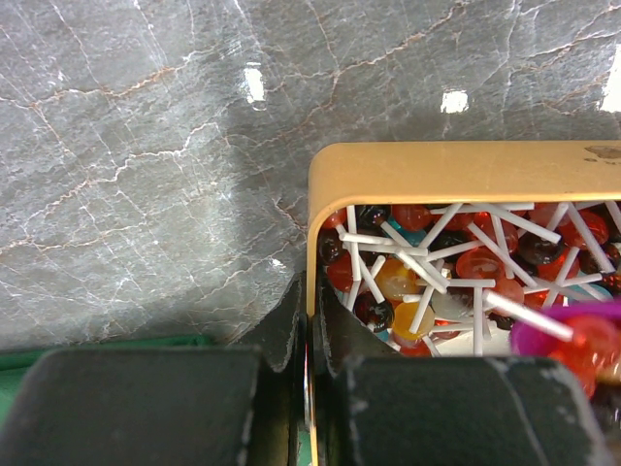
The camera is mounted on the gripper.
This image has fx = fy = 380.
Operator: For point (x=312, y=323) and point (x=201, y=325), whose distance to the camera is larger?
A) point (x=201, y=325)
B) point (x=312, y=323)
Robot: A
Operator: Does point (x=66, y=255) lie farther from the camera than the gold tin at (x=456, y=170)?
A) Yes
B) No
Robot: A
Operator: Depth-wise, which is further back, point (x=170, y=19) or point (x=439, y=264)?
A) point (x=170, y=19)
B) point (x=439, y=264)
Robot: B
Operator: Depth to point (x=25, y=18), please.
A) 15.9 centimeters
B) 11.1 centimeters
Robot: B
